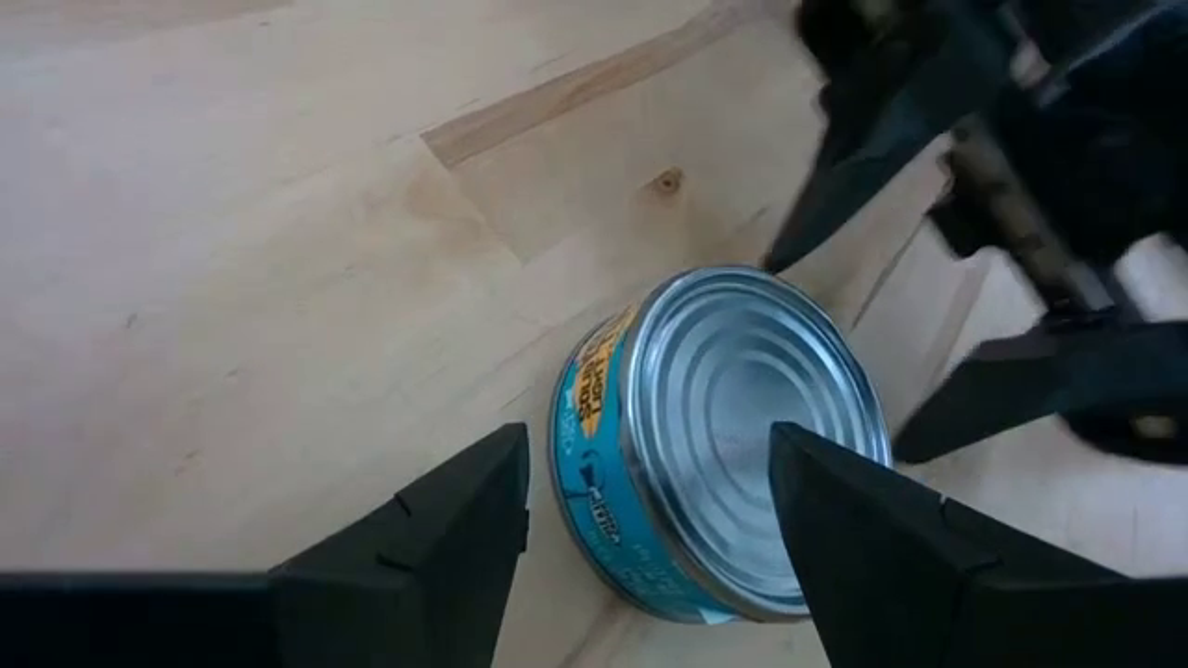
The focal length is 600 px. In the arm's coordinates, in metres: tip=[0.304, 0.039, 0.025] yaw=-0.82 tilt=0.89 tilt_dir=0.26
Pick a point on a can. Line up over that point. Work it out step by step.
Can: pixel (719, 360)
Where the gripper would land: (641, 449)
Error right in the image: about 0.021 m
Error up in the image: about 0.021 m
Image right, in the arm's axes = (cos(yaw), sin(yaw)) = (cos(-0.82), sin(-0.82)) = (0.682, -0.731)
Image up, in the arm's axes = (-sin(yaw), cos(yaw)) = (0.731, 0.682)
Move = error right * image right + error up * image up = 0.021 * (0.682, -0.731) + 0.021 * (0.731, 0.682) = (0.030, -0.001) m
Goal = tip + move = (0.304, 0.039) + (0.030, -0.001) = (0.334, 0.038) m
Length of the move = sqrt(0.030^2 + (-0.001)^2) = 0.030 m
Lined up before moving (within 0.02 m)? 0.030 >= 0.02, so no
